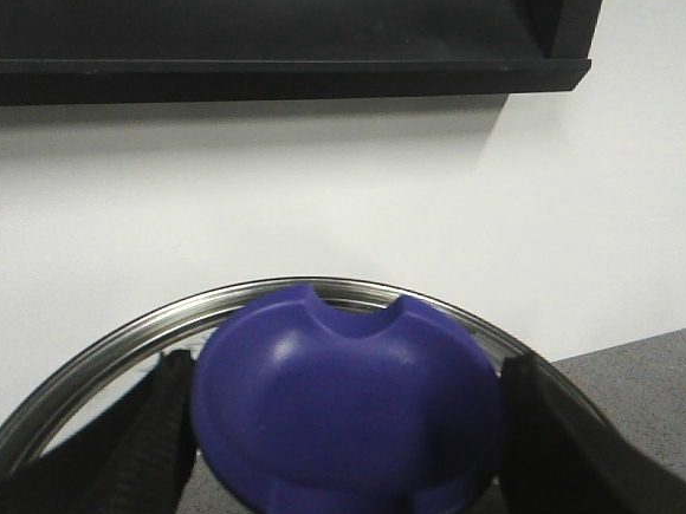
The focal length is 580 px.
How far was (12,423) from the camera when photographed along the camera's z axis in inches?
6.04

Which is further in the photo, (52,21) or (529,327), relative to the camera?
(529,327)

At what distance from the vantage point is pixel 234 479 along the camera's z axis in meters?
0.100

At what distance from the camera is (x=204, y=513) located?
444mm

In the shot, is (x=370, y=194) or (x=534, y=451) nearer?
(x=534, y=451)

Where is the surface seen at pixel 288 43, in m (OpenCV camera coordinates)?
(-0.031, -0.120, 0.324)

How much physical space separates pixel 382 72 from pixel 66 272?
0.236 metres

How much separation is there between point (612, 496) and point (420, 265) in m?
0.425

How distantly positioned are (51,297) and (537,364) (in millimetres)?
353

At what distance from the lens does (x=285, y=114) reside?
0.397 metres

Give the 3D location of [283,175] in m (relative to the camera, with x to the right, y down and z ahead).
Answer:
(-0.043, -0.058, 0.415)

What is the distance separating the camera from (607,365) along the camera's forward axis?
0.624 meters

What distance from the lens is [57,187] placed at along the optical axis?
356 millimetres

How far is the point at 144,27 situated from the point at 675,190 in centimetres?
53.8

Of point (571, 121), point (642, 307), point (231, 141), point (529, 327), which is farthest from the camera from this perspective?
point (642, 307)

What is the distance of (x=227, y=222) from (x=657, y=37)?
1.309 feet

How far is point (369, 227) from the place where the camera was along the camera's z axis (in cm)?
46.5

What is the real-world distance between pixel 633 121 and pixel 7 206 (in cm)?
50.7

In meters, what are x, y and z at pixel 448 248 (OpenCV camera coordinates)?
(0.093, -0.007, 0.508)

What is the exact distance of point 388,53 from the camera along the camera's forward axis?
0.347 meters

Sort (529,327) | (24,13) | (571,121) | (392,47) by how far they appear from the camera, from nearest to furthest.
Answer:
(24,13), (392,47), (571,121), (529,327)

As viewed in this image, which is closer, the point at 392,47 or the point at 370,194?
the point at 392,47

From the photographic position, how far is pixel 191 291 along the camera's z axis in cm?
42.3
